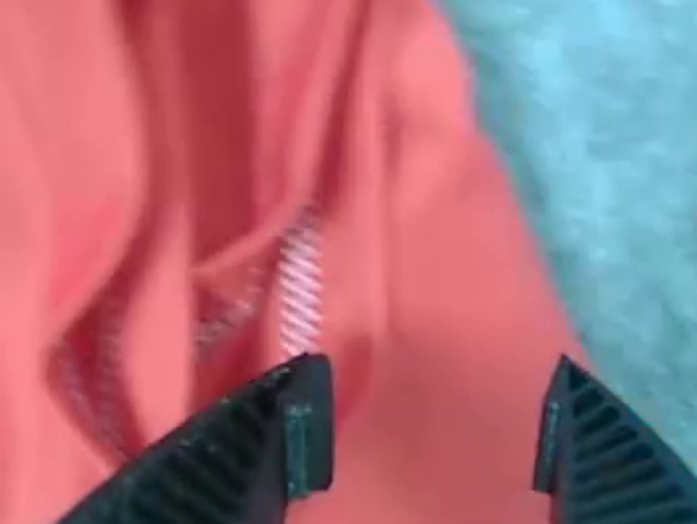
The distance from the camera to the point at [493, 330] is 5.9 in.
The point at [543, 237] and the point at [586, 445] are 2.4 in apart.
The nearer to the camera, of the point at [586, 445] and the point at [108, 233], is the point at [586, 445].
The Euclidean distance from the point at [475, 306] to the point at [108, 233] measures 2.4 in.
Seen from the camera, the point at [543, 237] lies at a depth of 6.4 in.
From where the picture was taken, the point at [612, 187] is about 6.4 in away.
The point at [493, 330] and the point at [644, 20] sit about 2.4 in from each other.
